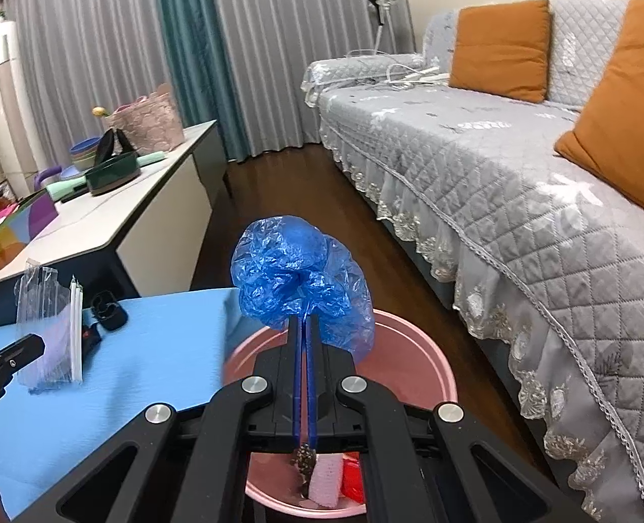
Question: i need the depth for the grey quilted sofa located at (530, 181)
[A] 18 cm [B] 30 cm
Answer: [B]

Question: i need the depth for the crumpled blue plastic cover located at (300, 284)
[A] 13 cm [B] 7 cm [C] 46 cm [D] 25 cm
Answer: [A]

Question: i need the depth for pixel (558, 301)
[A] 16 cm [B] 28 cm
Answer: [B]

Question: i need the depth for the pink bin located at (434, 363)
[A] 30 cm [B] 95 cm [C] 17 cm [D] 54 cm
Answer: [A]

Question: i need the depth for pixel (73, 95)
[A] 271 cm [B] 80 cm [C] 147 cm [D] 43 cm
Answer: [C]

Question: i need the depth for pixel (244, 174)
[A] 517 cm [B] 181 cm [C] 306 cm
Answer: [B]

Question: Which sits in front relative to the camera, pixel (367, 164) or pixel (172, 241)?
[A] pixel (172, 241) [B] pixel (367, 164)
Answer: [A]

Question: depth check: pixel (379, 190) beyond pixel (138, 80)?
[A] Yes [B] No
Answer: [B]

